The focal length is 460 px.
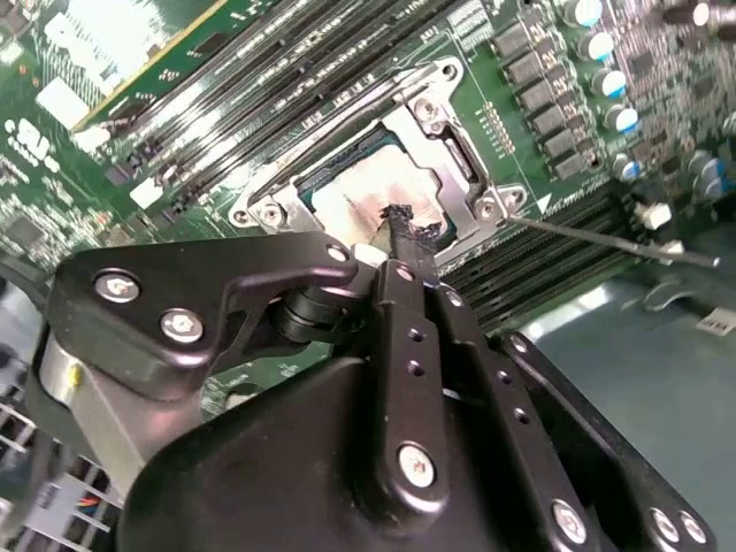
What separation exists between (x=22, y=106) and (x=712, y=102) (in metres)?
0.25

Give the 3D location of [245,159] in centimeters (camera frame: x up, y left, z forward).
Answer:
(4.2, 4.4, 16.7)

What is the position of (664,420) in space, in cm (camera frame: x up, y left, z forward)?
(-5.1, -10.3, 15.6)

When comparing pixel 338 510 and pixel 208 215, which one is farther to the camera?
pixel 208 215

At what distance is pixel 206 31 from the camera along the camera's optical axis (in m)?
0.12

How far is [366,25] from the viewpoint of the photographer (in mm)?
146

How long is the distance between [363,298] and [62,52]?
0.428ft

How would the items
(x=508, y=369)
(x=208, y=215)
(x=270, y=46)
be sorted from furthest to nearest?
(x=208, y=215)
(x=270, y=46)
(x=508, y=369)

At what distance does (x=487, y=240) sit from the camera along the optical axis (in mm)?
193

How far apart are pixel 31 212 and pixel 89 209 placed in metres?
0.02

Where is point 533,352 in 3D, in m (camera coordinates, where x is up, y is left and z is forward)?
(-0.021, -0.044, 0.119)

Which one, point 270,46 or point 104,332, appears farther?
point 270,46

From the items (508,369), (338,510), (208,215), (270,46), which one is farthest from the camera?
(208,215)

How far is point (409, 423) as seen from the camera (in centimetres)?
6.8

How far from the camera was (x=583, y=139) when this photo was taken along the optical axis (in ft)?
0.56

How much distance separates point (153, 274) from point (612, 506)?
0.304ft

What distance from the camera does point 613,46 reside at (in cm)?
15.4

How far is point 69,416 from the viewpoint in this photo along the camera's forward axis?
0.252ft

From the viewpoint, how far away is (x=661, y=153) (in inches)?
6.90

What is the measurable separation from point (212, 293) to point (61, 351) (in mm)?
24

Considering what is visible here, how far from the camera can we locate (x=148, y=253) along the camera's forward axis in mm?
80

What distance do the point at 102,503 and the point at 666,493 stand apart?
260 millimetres
